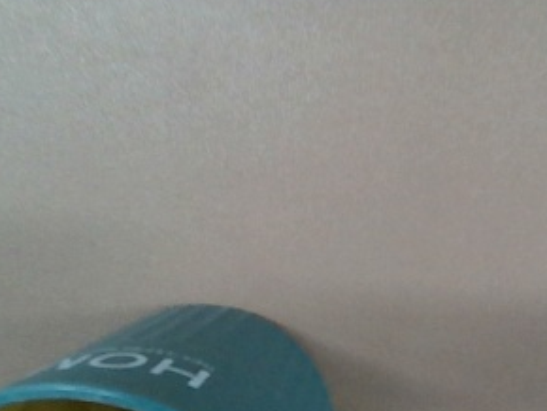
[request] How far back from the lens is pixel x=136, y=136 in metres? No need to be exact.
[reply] Approximately 0.21 meters.
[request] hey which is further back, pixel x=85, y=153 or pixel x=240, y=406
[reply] Pixel x=85, y=153.
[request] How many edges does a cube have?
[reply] A cube has twelve edges.
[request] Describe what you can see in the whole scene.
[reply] A plain beige or greyish-pink surface fills most of the view. At the bottom left is part of a rounded teal object that looks like a cup, with pale lettering on its side and a yellowish area at its rim. The rest of the surface is empty.
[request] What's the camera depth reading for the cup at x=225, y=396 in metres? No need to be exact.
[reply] Approximately 0.13 meters.
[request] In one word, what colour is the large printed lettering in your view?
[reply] White
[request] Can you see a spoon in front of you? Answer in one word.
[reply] No
